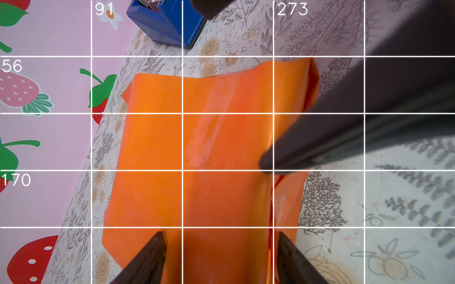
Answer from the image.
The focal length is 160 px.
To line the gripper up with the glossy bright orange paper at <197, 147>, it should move 0.014m left and 0.043m up.
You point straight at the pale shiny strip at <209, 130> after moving 0.006m left and 0.053m up.
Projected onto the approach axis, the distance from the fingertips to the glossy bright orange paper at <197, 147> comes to 0.029m.
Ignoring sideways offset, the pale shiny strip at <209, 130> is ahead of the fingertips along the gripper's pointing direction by 0.031m.
